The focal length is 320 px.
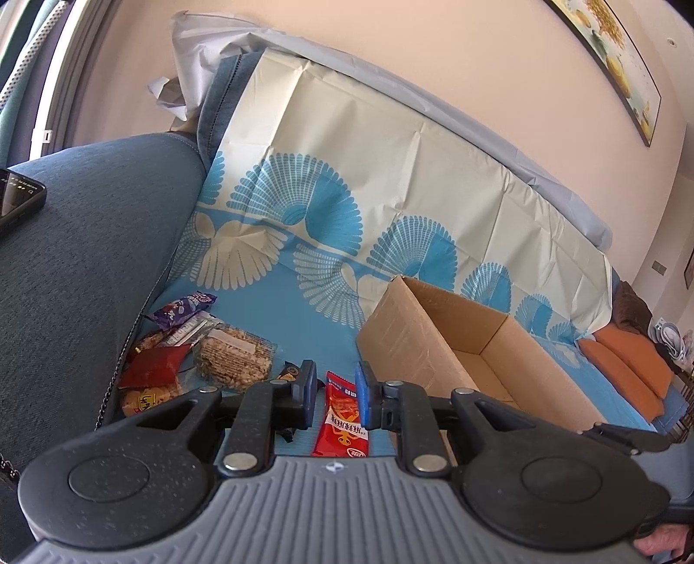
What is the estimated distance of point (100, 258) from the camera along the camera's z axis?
17.7cm

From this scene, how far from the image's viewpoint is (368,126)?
0.630 meters

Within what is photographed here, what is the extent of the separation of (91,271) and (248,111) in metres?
0.492

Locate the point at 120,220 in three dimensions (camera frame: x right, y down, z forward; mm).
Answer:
(-178, -58, 217)

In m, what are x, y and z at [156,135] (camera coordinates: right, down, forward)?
(-0.337, -0.290, 0.485)

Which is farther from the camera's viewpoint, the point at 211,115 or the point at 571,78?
the point at 571,78

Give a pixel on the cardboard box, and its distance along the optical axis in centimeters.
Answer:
[404, 334], 40.0 centimeters

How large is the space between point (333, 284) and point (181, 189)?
12.45 inches

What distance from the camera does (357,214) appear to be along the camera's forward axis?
63.0cm

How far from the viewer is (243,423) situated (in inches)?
2.95

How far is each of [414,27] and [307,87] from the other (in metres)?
0.438

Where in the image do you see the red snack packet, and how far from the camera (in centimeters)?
(344, 417), 34.1 centimeters

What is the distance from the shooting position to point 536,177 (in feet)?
2.822

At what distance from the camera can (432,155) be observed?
0.697m

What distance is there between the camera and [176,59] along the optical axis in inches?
19.51

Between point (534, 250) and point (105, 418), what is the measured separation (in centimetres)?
110.5

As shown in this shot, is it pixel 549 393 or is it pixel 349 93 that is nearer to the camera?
pixel 549 393

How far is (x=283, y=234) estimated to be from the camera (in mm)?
544

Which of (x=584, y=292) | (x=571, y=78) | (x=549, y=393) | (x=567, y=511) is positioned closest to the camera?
(x=567, y=511)
